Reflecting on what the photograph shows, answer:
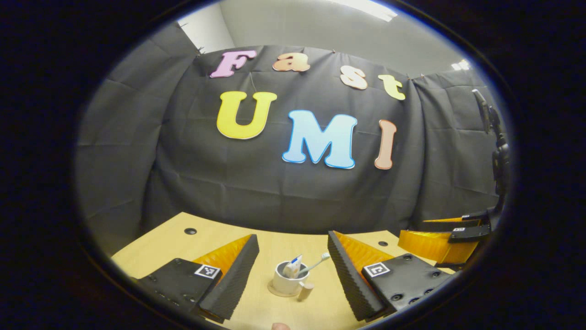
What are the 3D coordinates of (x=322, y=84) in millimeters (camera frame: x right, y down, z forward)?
(200, -652, 816)

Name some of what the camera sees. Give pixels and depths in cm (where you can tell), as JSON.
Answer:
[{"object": "clamp", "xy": [499, 151]}, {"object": "round pale coaster", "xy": [274, 290]}, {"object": "wooden desktop", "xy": [279, 243], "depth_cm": 59.2}, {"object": "toothbrush", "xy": [323, 258]}, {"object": "toothpaste tube", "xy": [293, 266]}]

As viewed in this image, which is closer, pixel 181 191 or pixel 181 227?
pixel 181 227

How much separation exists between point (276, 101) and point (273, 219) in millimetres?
807

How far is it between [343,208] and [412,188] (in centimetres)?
61.0

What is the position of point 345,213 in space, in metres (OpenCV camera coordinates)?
(0.321, 0.308, 0.826)

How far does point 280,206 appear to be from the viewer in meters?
0.827

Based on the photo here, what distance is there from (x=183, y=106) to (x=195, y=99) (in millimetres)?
101

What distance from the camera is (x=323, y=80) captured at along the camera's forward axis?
0.815m

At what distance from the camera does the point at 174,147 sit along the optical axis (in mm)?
722

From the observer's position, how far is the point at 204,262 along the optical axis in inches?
2.78

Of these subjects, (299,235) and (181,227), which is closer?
(181,227)

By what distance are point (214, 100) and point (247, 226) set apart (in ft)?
3.062

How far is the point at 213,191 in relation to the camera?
2.553 ft

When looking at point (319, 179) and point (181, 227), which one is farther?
point (319, 179)

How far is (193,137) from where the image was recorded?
74.5 cm

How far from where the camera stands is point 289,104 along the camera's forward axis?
31.84 inches

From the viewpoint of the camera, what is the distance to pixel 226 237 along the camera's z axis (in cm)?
54.5
